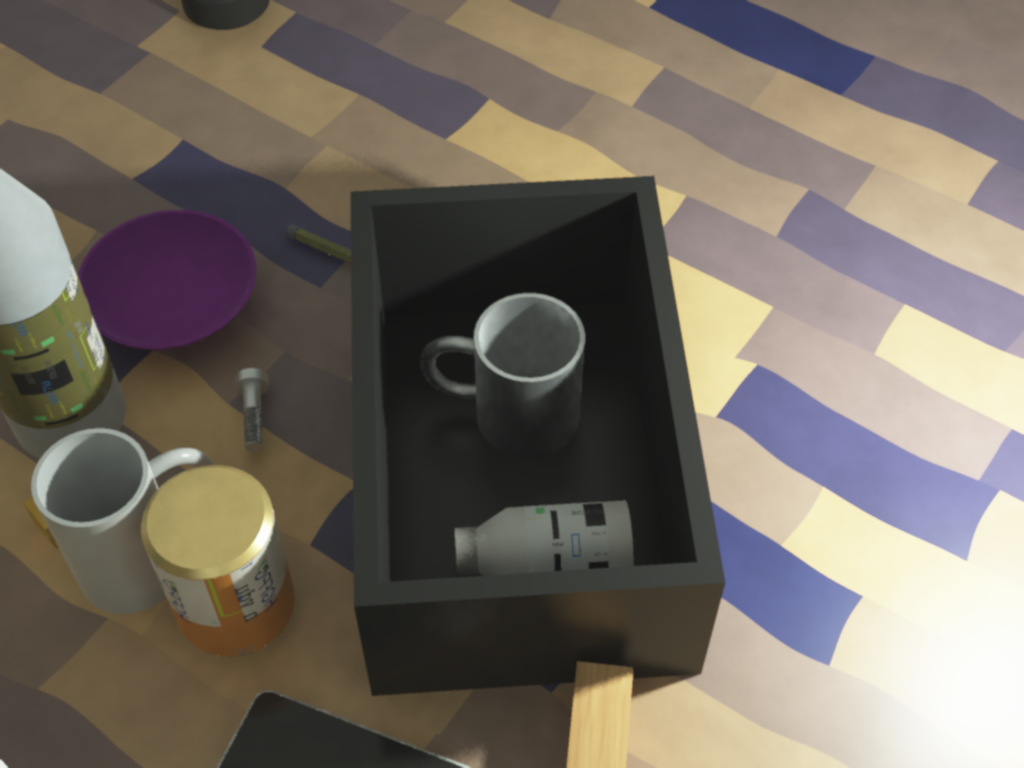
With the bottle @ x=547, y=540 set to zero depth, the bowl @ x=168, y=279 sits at 179 mm.
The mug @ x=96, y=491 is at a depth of 888 mm.
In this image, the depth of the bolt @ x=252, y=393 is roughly 970 mm.
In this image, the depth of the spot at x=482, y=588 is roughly 771 mm.
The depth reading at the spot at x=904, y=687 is 866 mm.
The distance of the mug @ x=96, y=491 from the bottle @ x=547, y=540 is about 281 mm.
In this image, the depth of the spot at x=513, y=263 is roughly 988 mm.
